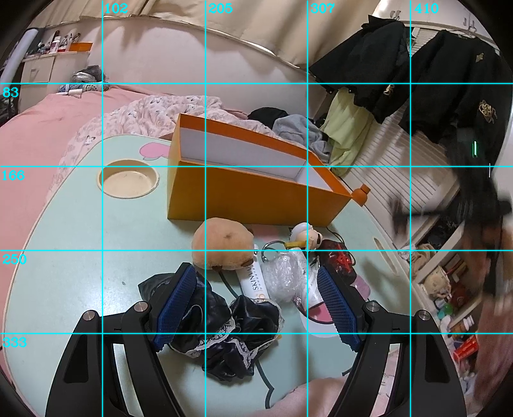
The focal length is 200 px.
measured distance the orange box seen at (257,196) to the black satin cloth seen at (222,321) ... 13.9 centimeters
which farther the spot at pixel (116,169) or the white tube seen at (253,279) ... the spot at pixel (116,169)
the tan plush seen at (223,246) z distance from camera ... 15.1 centimeters
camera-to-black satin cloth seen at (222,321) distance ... 10.0 centimeters
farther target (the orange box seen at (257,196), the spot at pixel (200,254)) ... the orange box seen at (257,196)
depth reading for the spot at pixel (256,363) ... 12.0 centimeters
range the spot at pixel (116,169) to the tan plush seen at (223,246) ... 19.1 centimeters
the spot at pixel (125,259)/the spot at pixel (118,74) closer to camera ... the spot at pixel (125,259)
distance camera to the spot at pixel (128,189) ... 20.2 centimeters
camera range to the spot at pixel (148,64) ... 84.1 centimeters
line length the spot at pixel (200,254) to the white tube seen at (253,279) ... 4.8 centimeters
